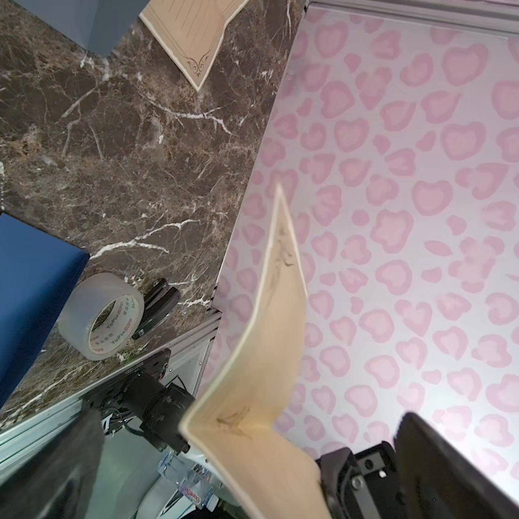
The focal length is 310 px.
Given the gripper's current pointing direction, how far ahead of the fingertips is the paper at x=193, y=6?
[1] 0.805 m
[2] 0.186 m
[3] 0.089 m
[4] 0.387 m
[4]
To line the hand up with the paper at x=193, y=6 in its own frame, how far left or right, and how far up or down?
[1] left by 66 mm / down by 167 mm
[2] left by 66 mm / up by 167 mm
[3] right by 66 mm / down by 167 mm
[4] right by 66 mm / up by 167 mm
[2]
